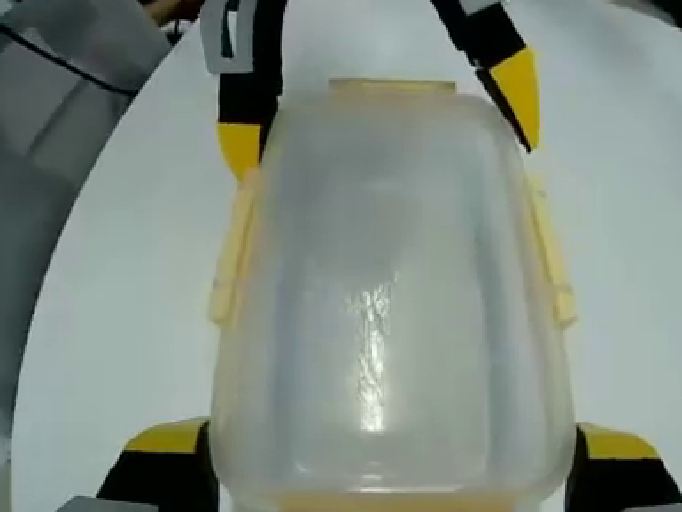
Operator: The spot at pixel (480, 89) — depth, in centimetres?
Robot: Depth: 27.9 centimetres.
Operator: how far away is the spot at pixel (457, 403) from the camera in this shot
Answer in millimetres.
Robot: I'd estimate 91 millimetres.
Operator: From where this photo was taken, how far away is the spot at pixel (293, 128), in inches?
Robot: Somewhere near 6.1 inches.
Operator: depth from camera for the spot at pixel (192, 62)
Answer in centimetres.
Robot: Around 34.1 centimetres.
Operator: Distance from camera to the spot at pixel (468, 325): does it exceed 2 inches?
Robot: Yes
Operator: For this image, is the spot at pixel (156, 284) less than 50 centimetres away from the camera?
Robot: Yes
